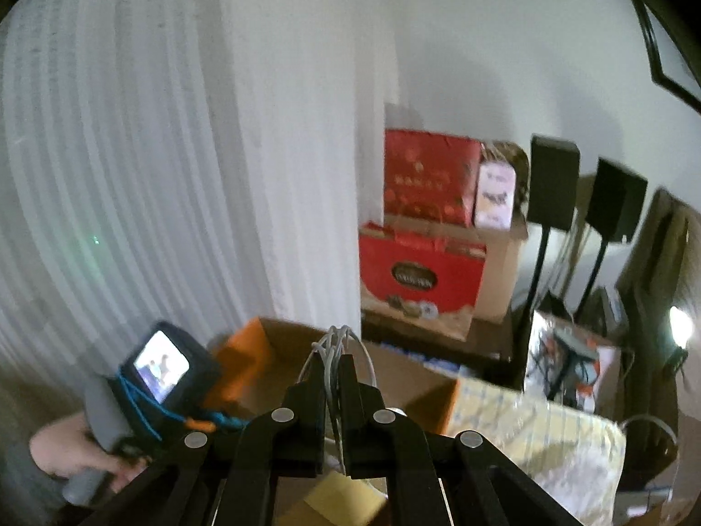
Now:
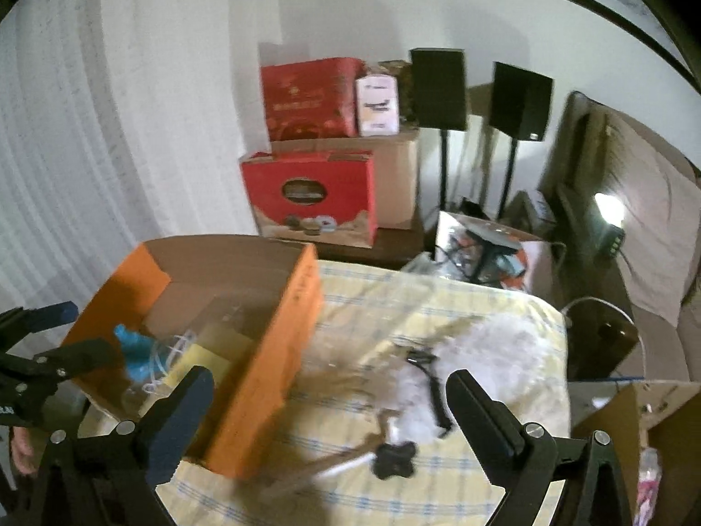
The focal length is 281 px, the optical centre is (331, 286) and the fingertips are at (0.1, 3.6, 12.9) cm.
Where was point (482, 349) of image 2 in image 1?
[572, 484]
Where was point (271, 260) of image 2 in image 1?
[412, 379]
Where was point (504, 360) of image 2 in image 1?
[584, 491]
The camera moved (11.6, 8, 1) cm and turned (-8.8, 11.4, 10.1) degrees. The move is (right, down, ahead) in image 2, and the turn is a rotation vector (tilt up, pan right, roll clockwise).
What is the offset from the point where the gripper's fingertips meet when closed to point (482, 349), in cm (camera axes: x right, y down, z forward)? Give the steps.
Same point in image 1: (572, 484)
Lens distortion: too large to triangulate
Depth by eye: about 22.4 cm
Right of the camera: about 13.8 cm
Down from the camera: about 5.7 cm
Offset = (right, down, depth) - fingertips = (13.8, 5.7, 22.4) - (0.1, 3.6, 12.9) = (13.7, 2.1, 9.5) cm
Between the fingers? no
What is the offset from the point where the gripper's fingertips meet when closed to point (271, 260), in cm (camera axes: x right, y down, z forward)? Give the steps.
Same point in image 1: (412, 379)
Lens distortion: too large to triangulate
Depth by eye: about 33.8 cm
Right of the camera = (x - centre x) * depth / focal length = (271 - 331) * 33.8 / 281 = -7.2 cm
Down from the camera = (y - centre y) * depth / focal length = (260 - 286) * 33.8 / 281 = -3.1 cm
Offset = (right, down, depth) - fingertips = (-7.2, -3.1, 33.8) - (0.1, 3.6, 12.9) = (-7.3, -6.7, 20.9) cm
Between the fingers? no
